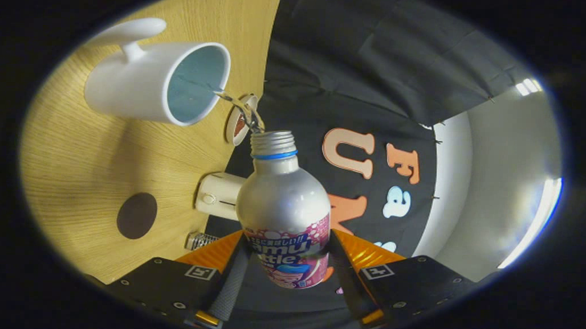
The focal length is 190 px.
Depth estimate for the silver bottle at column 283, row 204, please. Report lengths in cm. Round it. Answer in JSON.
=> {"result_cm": 10}
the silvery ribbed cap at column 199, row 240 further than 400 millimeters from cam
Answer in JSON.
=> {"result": true}
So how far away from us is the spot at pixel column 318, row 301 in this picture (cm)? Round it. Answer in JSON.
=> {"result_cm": 75}
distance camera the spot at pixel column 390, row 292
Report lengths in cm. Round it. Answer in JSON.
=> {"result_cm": 5}
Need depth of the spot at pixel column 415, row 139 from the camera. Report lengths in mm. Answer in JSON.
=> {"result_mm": 996}
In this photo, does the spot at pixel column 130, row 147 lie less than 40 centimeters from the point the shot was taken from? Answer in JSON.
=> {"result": true}
